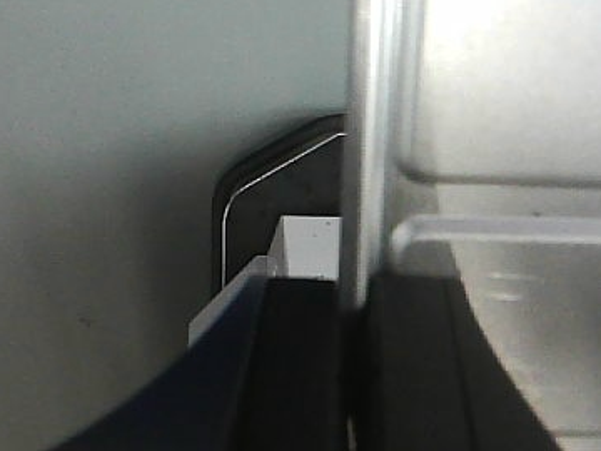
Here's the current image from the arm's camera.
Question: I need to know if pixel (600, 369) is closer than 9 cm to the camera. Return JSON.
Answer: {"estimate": false}

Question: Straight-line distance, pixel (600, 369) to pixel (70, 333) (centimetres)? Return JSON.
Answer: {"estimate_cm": 107.0}

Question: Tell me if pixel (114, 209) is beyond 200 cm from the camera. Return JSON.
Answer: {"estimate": false}

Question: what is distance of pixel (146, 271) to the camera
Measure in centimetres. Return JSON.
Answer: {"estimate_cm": 114.3}

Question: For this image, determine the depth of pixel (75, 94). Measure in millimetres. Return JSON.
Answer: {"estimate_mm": 913}

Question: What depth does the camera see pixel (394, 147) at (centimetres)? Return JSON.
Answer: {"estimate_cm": 14.2}

